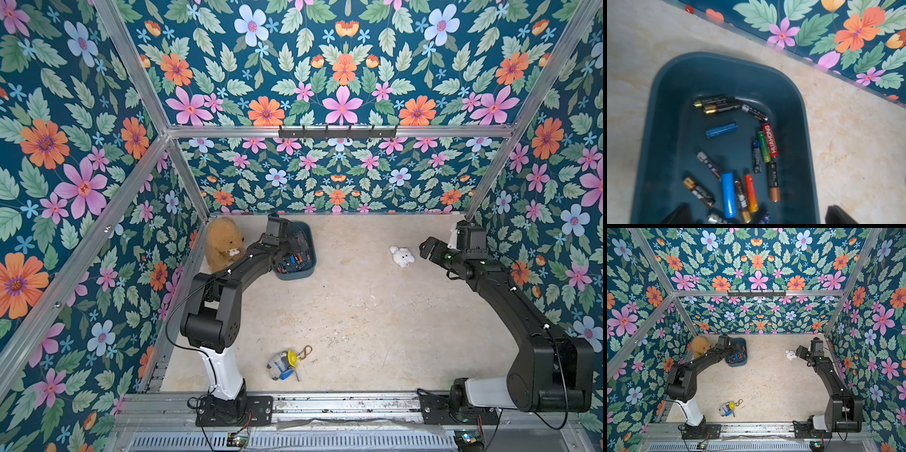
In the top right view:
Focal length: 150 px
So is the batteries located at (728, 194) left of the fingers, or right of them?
left
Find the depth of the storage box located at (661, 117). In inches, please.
5.8
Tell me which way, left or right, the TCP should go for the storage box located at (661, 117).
left
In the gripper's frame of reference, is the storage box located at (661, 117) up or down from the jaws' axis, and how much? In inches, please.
up: 1.3
